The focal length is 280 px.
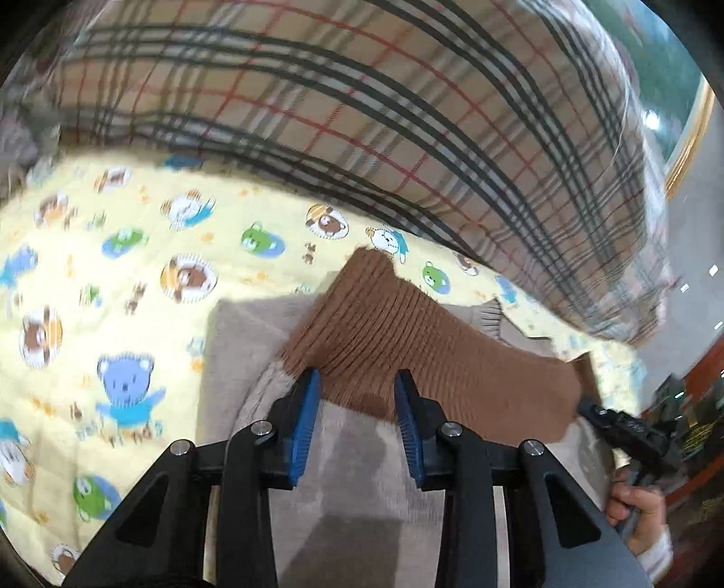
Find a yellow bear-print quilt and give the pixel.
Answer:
[136,271]

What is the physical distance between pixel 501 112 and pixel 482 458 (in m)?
0.221

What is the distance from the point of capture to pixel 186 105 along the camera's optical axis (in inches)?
5.16

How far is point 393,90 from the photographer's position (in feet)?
0.479

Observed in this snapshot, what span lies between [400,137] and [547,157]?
0.450ft

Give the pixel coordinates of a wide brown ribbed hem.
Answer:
(385, 325)

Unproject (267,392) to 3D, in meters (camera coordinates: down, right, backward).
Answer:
(0.038, -0.038, -0.111)

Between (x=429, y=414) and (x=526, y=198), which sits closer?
(x=429, y=414)

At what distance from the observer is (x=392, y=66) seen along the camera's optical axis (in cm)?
13.2

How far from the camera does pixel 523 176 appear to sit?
0.639 ft

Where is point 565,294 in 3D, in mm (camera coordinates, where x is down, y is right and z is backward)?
(-13, 292, -312)

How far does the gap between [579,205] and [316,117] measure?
27.0 cm

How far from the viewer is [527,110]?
0.149 m

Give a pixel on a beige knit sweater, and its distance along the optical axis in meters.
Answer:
[254, 335], 0.124 meters

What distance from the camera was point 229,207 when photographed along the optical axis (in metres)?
0.190

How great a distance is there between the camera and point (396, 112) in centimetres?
15.9

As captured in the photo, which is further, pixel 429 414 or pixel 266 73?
pixel 266 73

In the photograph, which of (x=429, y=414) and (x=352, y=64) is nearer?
(x=429, y=414)

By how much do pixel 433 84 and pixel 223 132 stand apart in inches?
5.86

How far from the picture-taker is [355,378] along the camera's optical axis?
13.9cm
